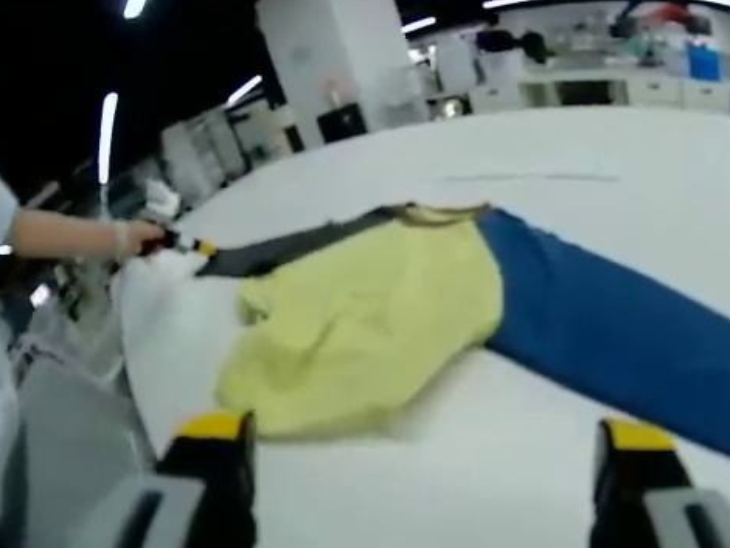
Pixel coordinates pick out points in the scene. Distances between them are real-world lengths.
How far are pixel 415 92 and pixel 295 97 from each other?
51.40 inches

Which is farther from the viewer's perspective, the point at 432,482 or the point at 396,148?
the point at 396,148

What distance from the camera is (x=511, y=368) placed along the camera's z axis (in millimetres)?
199

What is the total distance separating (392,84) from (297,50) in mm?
1042

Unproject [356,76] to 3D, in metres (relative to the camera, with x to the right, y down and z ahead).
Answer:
(-0.139, -1.738, 2.513)

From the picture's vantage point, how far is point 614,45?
10.565 ft

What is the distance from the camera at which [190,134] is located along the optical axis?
4958 mm

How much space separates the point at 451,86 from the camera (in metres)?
2.196

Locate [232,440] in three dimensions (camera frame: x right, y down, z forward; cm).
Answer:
(-4.3, 5.0, 8.5)

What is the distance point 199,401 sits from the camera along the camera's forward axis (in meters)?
0.294

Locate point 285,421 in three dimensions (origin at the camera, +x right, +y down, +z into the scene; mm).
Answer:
(-66, 114, 232)

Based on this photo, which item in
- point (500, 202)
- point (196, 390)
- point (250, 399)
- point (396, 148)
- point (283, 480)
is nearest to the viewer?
point (283, 480)

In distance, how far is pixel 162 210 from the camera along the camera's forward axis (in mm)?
549

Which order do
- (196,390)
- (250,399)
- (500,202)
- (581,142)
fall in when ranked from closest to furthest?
(250,399)
(196,390)
(500,202)
(581,142)

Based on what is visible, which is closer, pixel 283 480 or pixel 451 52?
pixel 283 480

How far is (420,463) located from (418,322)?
12.2 centimetres

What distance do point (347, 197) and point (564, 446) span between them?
585 mm

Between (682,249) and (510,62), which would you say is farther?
(510,62)

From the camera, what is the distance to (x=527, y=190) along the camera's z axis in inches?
15.87

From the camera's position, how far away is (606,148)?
435mm

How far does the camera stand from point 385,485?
0.167 m

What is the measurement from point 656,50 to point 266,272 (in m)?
6.475

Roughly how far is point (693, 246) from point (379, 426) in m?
0.330
